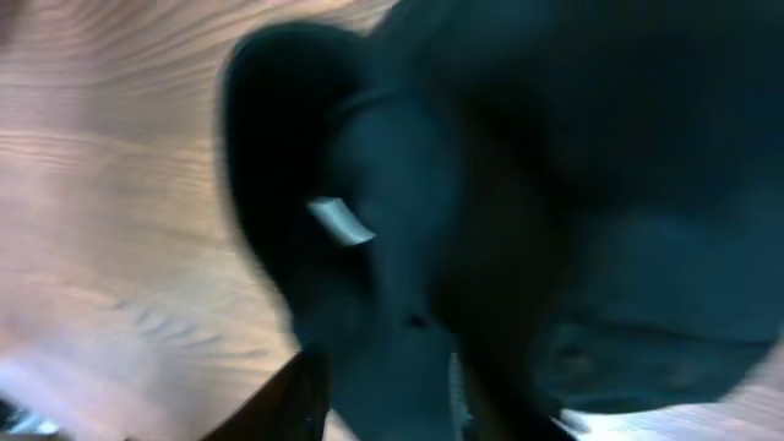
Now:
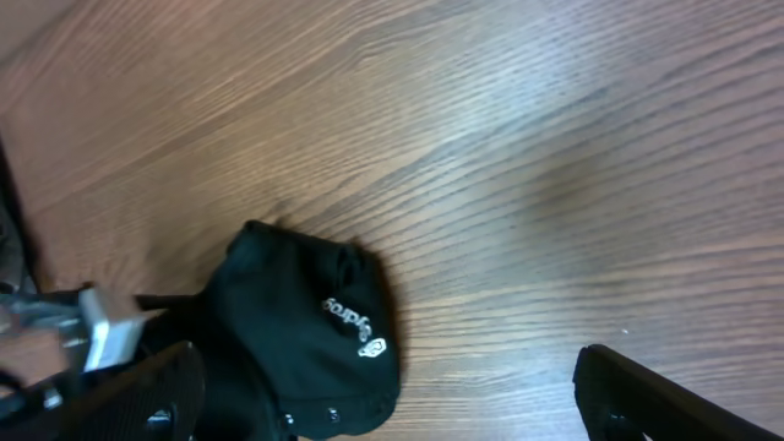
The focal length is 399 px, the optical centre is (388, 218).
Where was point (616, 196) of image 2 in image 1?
out of view
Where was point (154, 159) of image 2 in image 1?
out of view
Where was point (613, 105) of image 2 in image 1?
out of view
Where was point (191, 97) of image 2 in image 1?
out of view
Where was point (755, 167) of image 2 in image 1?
out of view
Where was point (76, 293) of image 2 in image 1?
moved
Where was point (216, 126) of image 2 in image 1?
out of view
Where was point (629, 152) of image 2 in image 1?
out of view
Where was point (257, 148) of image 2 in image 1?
out of view
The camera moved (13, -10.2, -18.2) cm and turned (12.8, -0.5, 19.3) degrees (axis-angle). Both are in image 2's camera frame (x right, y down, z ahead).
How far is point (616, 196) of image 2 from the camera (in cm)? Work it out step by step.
Same point in image 1: out of view, so can't triangulate
Estimated depth ≈ 26.7 cm
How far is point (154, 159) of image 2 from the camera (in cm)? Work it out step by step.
Same point in image 1: out of view, so can't triangulate
Estimated depth ≈ 40.5 cm
